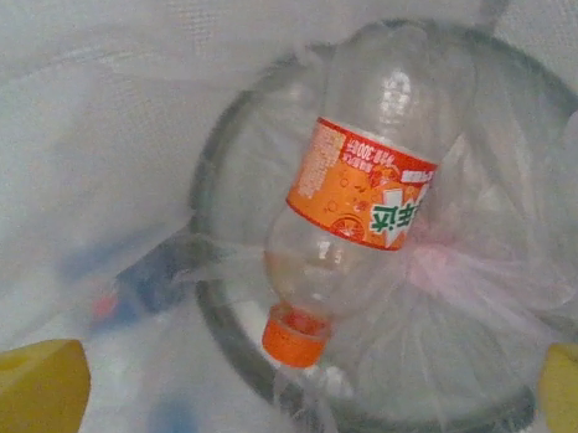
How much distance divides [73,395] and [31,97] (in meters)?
0.260

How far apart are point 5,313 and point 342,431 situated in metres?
0.226

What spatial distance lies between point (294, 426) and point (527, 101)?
0.698ft

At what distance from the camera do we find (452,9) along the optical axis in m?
0.231

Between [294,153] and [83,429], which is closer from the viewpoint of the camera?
[294,153]

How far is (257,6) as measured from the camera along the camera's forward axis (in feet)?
0.839

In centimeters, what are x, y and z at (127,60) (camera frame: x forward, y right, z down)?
(28.0, -9.3, -9.0)

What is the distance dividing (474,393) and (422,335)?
40mm

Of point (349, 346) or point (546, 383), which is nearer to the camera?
point (546, 383)

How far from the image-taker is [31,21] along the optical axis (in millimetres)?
293

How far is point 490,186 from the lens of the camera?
234mm

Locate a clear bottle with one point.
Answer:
(366, 197)

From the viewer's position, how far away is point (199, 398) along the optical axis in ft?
0.965

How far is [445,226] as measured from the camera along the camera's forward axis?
0.242 m

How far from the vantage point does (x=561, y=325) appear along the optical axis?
9.32 inches

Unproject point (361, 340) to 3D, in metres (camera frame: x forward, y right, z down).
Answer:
(0.263, 0.039, 0.066)

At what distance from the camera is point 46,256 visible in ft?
1.017
